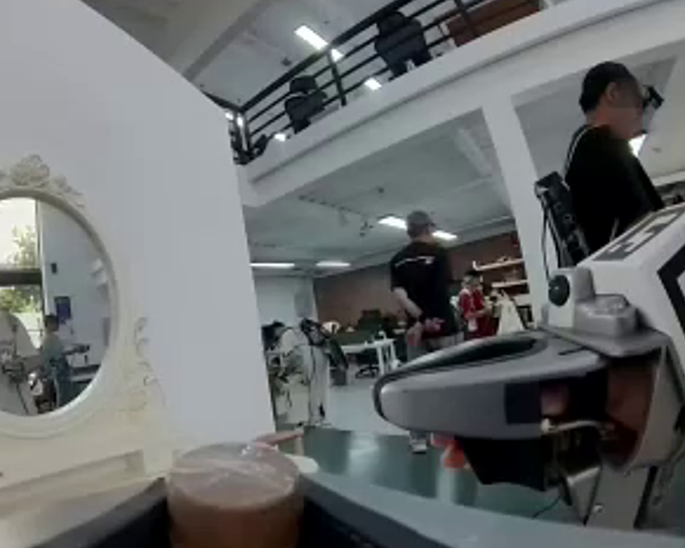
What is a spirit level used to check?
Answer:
A spirit level is used to check whether a surface is perfectly horizontal or vertical.
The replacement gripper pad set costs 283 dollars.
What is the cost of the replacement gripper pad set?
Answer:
283 dollars
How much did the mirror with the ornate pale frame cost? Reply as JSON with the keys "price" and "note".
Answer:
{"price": null, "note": "The photo does not show what the mirror cost, so I can't tell."}
Which one is more in the foreground, the point at x=356, y=111 or the point located at x=234, y=520?
Answer:
the point located at x=234, y=520
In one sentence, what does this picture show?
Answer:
A large indoor workspace with an ornate pale-framed mirror on the left, robotic equipment in the foreground, and several people standing around below a railed upper level.
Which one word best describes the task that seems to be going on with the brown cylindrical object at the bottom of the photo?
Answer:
Gripping
